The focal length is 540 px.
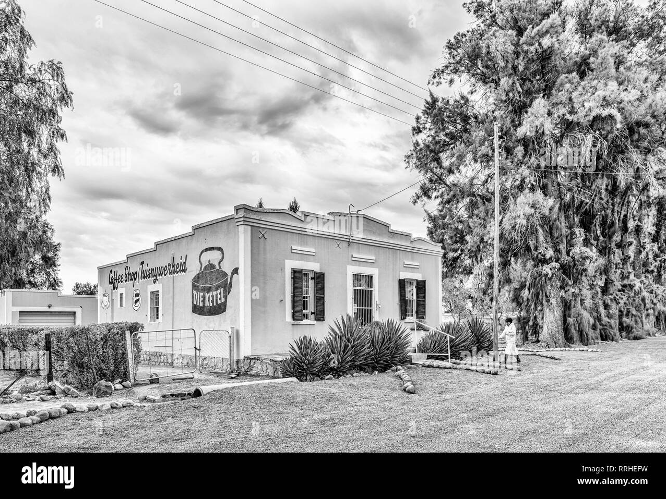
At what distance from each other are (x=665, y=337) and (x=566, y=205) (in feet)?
37.5

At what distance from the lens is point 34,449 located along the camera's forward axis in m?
6.31

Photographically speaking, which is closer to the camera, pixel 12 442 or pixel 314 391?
pixel 12 442

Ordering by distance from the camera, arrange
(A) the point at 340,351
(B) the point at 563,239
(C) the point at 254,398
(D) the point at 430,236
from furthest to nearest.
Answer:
(D) the point at 430,236
(B) the point at 563,239
(A) the point at 340,351
(C) the point at 254,398

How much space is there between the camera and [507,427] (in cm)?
711

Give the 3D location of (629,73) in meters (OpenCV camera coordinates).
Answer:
(12.63, -7.50, 22.85)

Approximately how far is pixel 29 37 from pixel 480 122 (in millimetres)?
19058

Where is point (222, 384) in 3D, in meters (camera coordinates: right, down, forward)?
(-2.33, 2.85, 11.36)

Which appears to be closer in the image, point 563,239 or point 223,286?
point 223,286

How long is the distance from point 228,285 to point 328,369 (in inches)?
154

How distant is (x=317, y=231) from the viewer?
624 inches

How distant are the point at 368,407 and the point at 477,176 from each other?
1907cm

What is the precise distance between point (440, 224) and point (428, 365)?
15808mm

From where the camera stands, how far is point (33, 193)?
18.7 meters

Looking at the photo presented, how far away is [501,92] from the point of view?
24.1 meters

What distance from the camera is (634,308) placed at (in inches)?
1088

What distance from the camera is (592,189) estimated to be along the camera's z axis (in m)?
24.4

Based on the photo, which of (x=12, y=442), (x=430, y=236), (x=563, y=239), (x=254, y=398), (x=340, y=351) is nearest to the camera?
(x=12, y=442)

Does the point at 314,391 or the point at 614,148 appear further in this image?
the point at 614,148

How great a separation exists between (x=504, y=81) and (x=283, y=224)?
14469 millimetres

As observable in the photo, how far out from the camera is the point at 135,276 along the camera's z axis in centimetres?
1929

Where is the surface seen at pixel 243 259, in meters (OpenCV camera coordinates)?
(-2.31, 0.26, 13.86)

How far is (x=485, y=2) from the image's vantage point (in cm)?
2682
